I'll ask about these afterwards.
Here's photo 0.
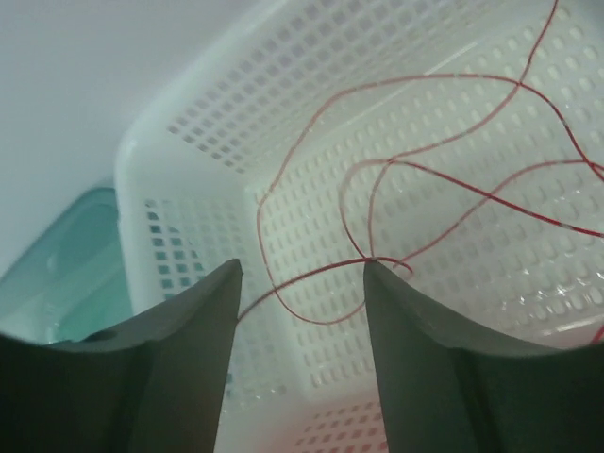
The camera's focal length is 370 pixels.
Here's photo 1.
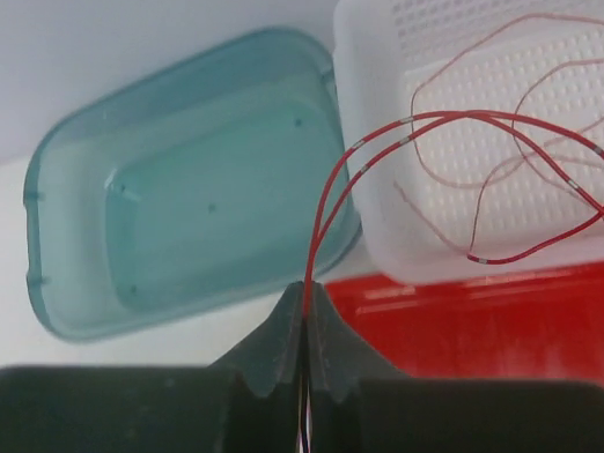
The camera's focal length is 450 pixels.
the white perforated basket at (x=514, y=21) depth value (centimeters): 42
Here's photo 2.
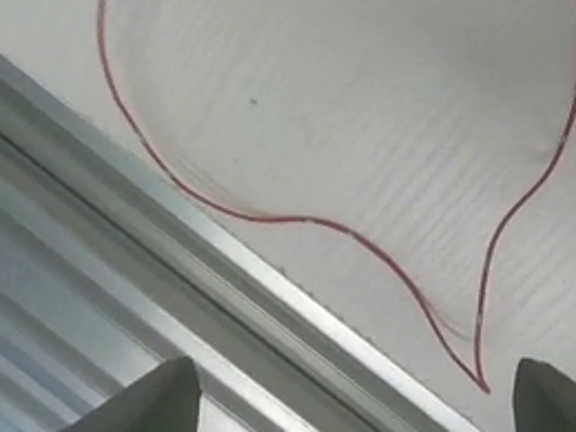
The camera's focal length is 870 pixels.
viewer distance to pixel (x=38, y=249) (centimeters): 32
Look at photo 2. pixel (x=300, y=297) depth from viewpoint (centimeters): 29
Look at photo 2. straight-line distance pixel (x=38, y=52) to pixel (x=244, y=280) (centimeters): 10
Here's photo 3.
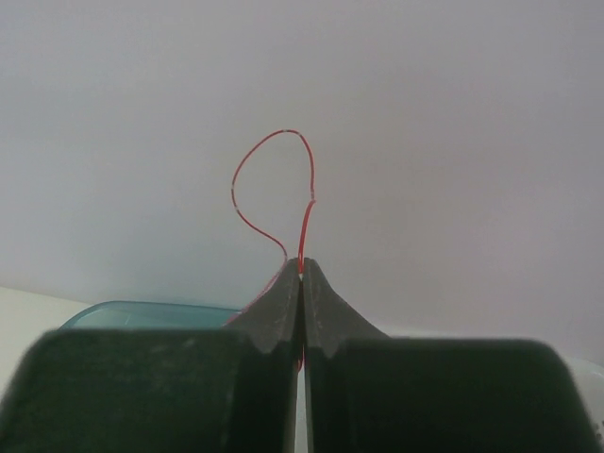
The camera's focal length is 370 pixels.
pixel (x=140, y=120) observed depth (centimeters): 35
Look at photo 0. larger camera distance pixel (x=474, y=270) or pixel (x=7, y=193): pixel (x=7, y=193)
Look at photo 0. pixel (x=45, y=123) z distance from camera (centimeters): 25
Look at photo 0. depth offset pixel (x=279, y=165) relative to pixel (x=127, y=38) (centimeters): 11
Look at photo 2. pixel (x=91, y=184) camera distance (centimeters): 30
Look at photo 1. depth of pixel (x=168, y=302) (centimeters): 50
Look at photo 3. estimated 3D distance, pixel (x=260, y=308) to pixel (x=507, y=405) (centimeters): 7
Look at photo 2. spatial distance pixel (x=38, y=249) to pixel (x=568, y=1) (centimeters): 20
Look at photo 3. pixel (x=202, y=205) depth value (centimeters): 41
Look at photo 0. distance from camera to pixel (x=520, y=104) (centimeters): 23
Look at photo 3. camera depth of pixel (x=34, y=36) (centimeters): 31
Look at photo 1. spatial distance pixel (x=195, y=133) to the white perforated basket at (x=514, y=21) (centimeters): 35
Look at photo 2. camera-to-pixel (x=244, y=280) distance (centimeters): 29
